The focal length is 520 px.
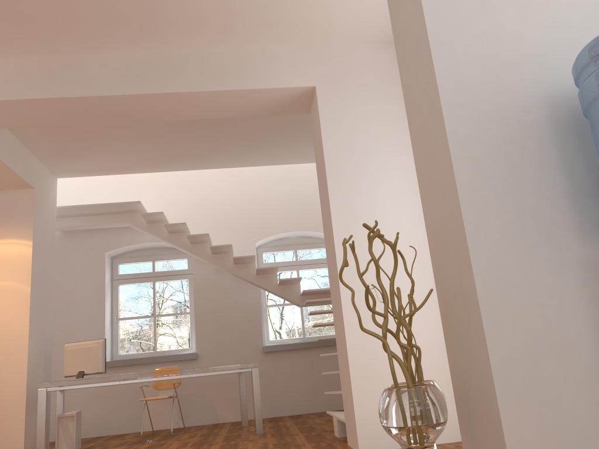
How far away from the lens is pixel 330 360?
776cm

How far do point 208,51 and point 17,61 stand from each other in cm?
160

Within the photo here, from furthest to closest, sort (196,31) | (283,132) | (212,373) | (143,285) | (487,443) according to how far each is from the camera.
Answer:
(143,285) > (283,132) > (212,373) > (196,31) > (487,443)

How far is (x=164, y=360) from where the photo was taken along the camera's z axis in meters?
7.49

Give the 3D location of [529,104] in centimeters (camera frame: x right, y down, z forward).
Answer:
(80, -42, 181)

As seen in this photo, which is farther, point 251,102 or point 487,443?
point 251,102

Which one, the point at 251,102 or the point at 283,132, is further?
the point at 283,132

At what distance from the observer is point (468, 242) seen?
5.42 ft

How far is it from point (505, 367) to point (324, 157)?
118 inches

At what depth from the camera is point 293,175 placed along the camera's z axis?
336 inches

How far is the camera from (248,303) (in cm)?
790

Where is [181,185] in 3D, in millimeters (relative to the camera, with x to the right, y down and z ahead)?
(-1903, -634, 8332)

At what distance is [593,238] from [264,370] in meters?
6.49

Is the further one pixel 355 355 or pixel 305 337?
pixel 305 337

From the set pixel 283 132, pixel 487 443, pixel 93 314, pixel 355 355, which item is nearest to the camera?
pixel 487 443

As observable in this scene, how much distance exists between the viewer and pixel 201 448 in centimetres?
487

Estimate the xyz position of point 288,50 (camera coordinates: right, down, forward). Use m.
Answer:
(-0.10, -1.55, 4.62)

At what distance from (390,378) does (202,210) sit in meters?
5.06

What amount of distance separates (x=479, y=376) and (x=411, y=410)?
304mm

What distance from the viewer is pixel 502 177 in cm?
172

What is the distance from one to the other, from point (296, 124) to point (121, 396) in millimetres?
4588

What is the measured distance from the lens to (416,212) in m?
4.29

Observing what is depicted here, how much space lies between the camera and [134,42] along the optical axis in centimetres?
435
